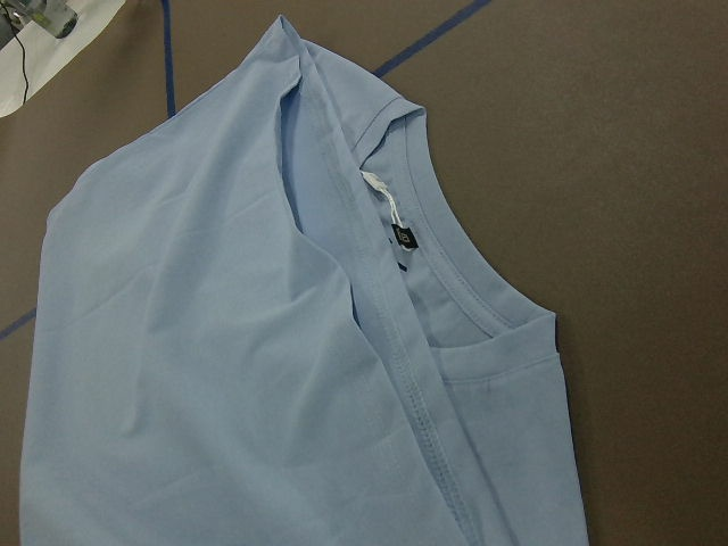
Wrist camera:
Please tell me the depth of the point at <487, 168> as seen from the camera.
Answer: 292 millimetres
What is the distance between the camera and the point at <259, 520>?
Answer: 275 millimetres
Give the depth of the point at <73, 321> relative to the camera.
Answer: 447 millimetres
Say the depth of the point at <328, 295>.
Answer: 309 millimetres
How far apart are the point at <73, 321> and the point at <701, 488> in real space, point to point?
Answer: 452 millimetres
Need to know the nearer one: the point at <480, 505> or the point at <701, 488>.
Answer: the point at <701, 488>
